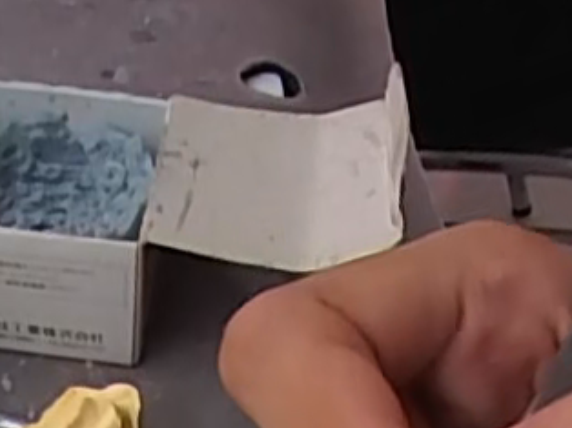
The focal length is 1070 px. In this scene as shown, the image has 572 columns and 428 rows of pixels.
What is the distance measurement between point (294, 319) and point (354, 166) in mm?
108

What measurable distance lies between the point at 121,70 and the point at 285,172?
10.8 cm

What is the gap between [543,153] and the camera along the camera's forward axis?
39.75 inches

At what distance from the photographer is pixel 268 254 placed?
21.4 centimetres

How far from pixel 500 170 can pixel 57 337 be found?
81.8 cm

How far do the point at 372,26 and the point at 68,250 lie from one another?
22.6 centimetres

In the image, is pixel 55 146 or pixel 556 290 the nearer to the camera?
pixel 556 290

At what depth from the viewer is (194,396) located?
0.745 ft

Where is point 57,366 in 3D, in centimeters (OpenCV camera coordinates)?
(-5.0, 3.4, 23.0)

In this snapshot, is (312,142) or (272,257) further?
(312,142)

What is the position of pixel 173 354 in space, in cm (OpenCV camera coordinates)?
(-2.5, 3.1, 23.5)

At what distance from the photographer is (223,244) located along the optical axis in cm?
21.2

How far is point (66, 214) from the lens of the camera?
25.2cm

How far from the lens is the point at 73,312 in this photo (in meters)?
0.22

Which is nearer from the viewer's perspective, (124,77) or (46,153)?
(46,153)

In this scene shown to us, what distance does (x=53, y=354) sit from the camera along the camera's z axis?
0.753ft

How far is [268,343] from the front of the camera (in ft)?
0.42

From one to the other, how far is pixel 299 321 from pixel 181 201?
3.87 inches

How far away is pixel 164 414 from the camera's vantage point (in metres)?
0.22

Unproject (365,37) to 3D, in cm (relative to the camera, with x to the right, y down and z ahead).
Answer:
(2.9, -6.6, 40.1)

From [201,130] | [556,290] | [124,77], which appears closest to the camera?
[556,290]

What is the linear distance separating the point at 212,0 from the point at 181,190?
0.15 m

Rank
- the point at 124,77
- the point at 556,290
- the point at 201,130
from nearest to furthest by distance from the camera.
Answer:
the point at 556,290 → the point at 201,130 → the point at 124,77
